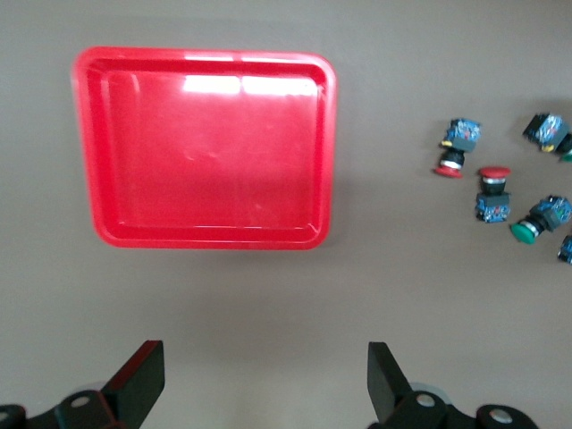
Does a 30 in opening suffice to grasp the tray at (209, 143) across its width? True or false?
true
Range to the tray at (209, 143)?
The depth is 0.484 m.
